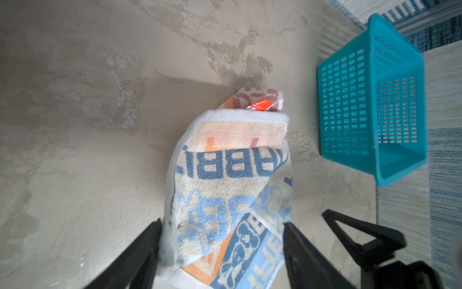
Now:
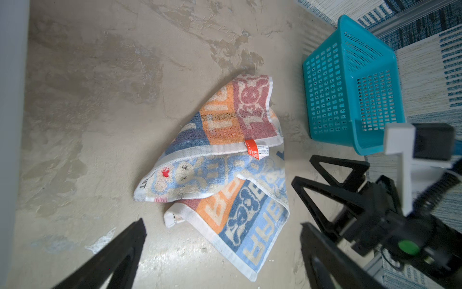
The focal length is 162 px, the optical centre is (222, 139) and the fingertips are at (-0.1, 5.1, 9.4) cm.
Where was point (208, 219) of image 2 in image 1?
[197, 272]
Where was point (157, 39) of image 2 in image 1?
[137, 43]
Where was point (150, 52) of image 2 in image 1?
[128, 61]
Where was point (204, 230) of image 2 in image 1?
[191, 287]
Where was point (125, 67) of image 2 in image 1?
[92, 84]
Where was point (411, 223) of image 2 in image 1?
out of view
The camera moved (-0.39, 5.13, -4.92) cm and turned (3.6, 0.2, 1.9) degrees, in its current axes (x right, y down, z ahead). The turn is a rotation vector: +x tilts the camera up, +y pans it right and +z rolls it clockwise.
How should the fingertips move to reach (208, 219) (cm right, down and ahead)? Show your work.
Same point in image 1: (197, 272)
Lens distortion: small
Corrected for the turn = (197, 272) rotated by (-3.6, -0.2, -1.9) degrees = (200, 291)
Disparity in y = 291 − 219 = 72 px
Pixels from centre = 291 − 139 = 152 px
Depth = (focal length × move down − pixels from centre × move ahead) / disparity = (162 × 5.13 − 152 × (-4.92)) / 72 = (831.06 − (-747.84)) / 72 = 1578.9 / 72 = 21.9 cm
Right of the camera ≈ -1.9 cm
Down from the camera ≈ 10.1 cm
Offset = (right, down, depth) − fingertips = (-1.9, 10.1, 21.9) − (-0.1, 5.1, 9.4) = (-1.8, 5.0, 12.5) cm
Would closing now pinch that exact spot? no
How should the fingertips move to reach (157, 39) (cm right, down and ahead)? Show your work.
Same point in image 1: (137, 43)
Lens distortion: small
Corrected for the turn = (137, 43) rotated by (-3.6, -0.2, -1.9) degrees = (136, 59)
Disparity in x = 136 − 157 = -21 px
Pixels from centre = 136 − 222 = -86 px
Depth = (focal length × move right − pixels from centre × move ahead) / disparity = (162 × (-0.39) − (-86) × (-4.92)) / (-21) = (-63.18 − 423.12) / (-21) = -486.3 / (-21) = 23.2 cm
Right of the camera ≈ -9.3 cm
Down from the camera ≈ -13.5 cm
Offset = (right, down, depth) − fingertips = (-9.3, -13.5, 23.2) − (-0.1, 5.1, 9.4) = (-9.2, -18.6, 13.8) cm
Would closing now pinch that exact spot? no
